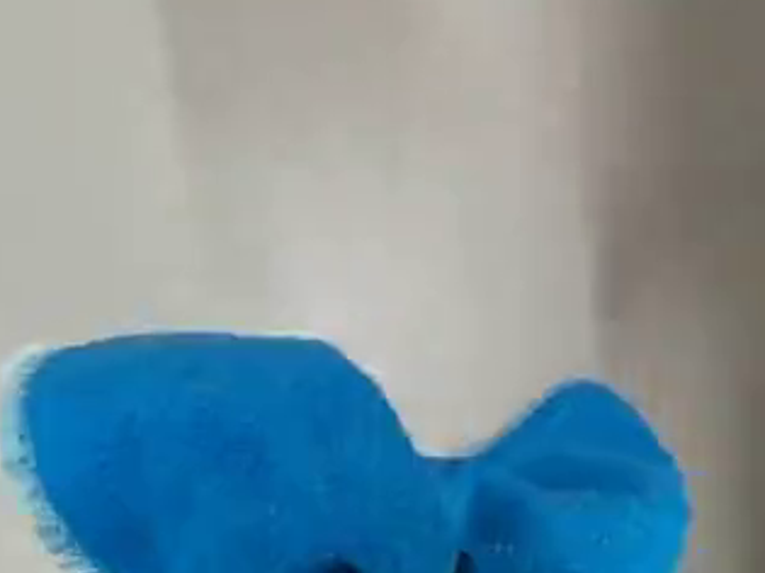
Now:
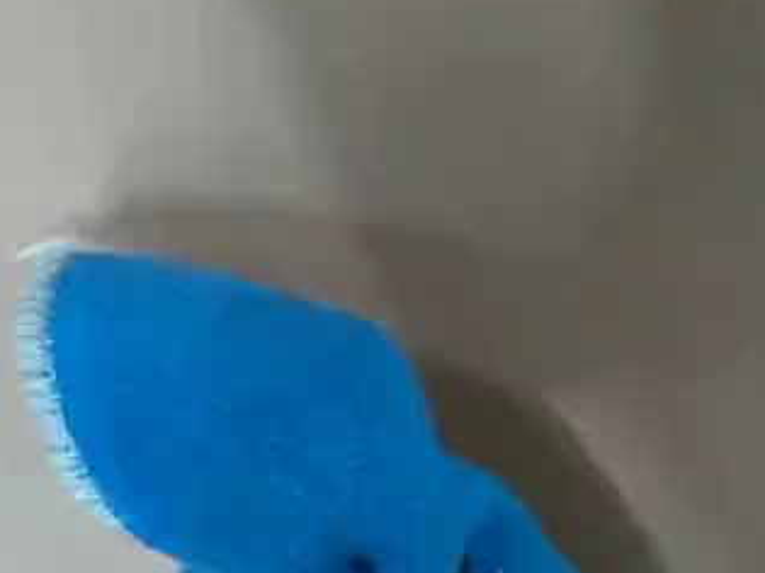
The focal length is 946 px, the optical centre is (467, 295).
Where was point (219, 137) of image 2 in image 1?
[163, 130]
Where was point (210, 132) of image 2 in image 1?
[160, 127]
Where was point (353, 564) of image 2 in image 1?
moved
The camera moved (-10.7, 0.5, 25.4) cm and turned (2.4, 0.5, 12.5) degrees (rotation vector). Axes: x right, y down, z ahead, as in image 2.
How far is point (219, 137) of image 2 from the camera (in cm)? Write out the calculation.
Match in image 1: (163, 130)
Lens distortion: small
Corrected for the turn = (163, 130) rotated by (-2.4, -0.5, -12.5) degrees = (131, 240)
Parallax in y = 240 - 137 = 103 px
Pixels from centre = 240 - 295 = -55 px
Depth = (focal length * move down - pixels from centre * move ahead) / parallax = (946 * 0.5 - (-55) * 25.4) / 103 = (473 - (-1397)) / 103 = 1870 / 103 = 18.2 cm
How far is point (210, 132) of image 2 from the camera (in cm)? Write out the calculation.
Match in image 1: (160, 127)
Lens distortion: small
Corrected for the turn = (160, 127) rotated by (-2.4, -0.5, -12.5) degrees = (128, 238)
Parallax in y = 238 - 132 = 106 px
Pixels from centre = 238 - 295 = -57 px
Depth = (focal length * move down - pixels from centre * move ahead) / parallax = (946 * 0.5 - (-57) * 25.4) / 106 = (473 - (-1447.8)) / 106 = 1920.8 / 106 = 18.1 cm
